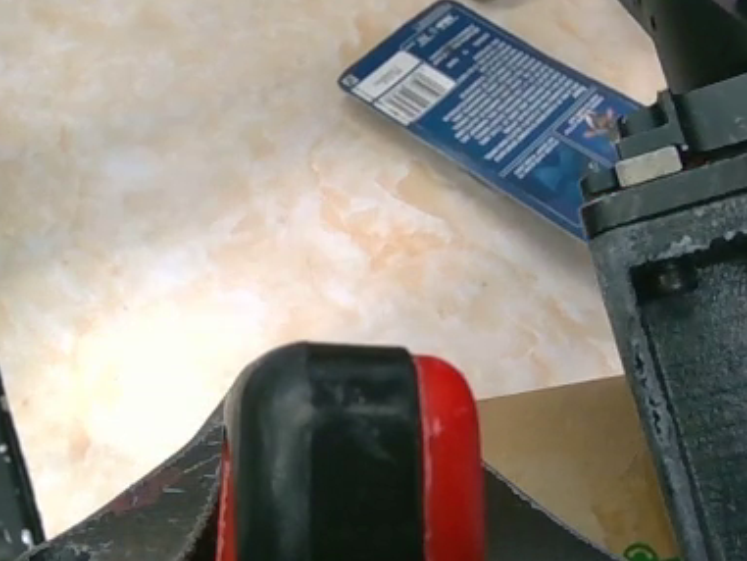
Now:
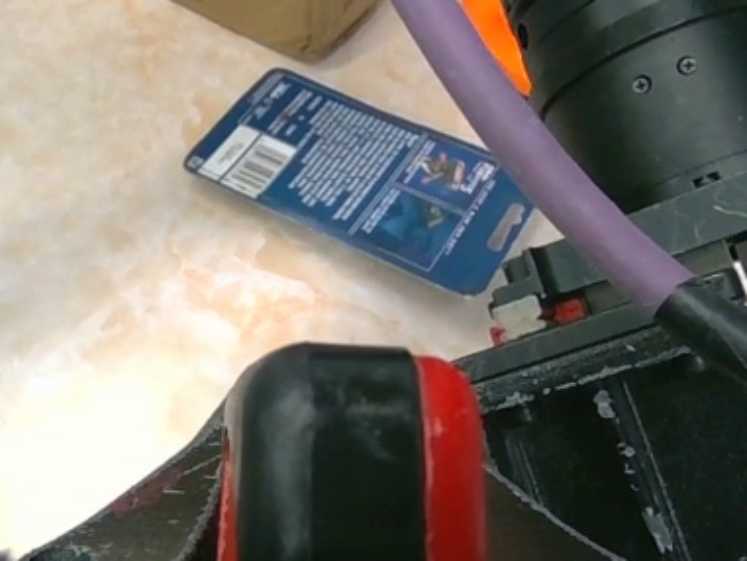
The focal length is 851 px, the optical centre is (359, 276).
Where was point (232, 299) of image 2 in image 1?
[366, 225]
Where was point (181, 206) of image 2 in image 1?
[328, 124]
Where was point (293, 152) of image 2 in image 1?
[451, 85]
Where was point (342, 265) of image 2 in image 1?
[485, 209]
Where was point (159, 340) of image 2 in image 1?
[287, 253]
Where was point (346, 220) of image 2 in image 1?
[498, 162]
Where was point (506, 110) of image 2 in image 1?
moved
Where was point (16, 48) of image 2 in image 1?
out of view
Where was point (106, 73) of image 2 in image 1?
out of view
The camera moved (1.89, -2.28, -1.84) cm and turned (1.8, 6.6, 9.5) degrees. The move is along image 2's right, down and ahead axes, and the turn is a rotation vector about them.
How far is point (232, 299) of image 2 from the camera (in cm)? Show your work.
Same point in image 1: (366, 225)
Lens distortion: small
Corrected for the turn = (366, 225) rotated by (-1.8, -6.6, -9.5) degrees = (262, 259)
Shift in y = 259 - 299 = -40 px
Pixels from centre = 259 - 276 = -17 px
Depth = (focal length * move down - pixels from centre * move ahead) / shift = (851 * (-2.28) - (-17) * (-1.84)) / (-40) = (-1940.28 - 31.28) / (-40) = -1971.56 / (-40) = 49.3 cm
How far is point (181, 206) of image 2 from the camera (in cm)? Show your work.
Same point in image 1: (328, 124)
Lens distortion: small
Corrected for the turn = (328, 124) rotated by (-1.8, -6.6, -9.5) degrees = (207, 165)
Shift in y = 165 - 206 = -41 px
Pixels from centre = 165 - 276 = -111 px
Depth = (focal length * move down - pixels from centre * move ahead) / shift = (851 * (-2.28) - (-111) * (-1.84)) / (-41) = (-1940.28 - 204.24) / (-41) = -2144.52 / (-41) = 52.3 cm
